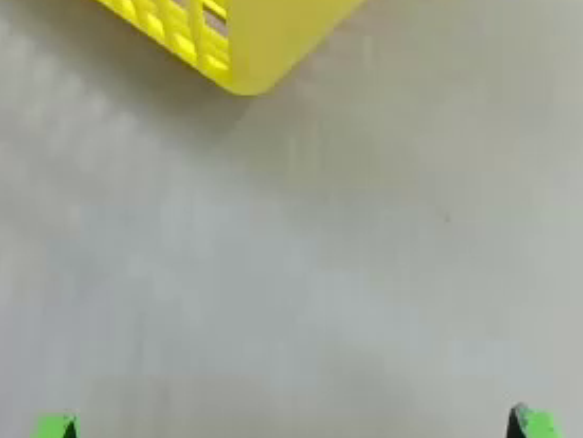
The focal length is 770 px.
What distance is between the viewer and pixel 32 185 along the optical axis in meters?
0.265

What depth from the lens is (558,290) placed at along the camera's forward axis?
0.261m

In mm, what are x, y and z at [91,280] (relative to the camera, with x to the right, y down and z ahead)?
(-69, 21, 260)

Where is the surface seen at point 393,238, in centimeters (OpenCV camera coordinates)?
(3.5, 0.7, 26.4)

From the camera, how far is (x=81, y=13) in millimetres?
274

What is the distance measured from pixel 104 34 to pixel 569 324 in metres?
0.198

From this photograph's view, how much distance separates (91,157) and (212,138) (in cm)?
4.3

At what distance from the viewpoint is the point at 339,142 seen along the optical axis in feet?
0.879

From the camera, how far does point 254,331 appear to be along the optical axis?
0.258m

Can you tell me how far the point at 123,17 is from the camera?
274mm

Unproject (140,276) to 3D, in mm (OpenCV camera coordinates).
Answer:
(-52, 20, 260)

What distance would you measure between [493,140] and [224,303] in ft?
0.362

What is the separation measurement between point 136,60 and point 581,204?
0.557 feet

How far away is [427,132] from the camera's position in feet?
0.880

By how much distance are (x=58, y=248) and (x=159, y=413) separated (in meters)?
0.067

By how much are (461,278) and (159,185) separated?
11.0cm

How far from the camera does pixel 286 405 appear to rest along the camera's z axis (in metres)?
0.255

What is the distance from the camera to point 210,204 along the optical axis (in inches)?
10.40
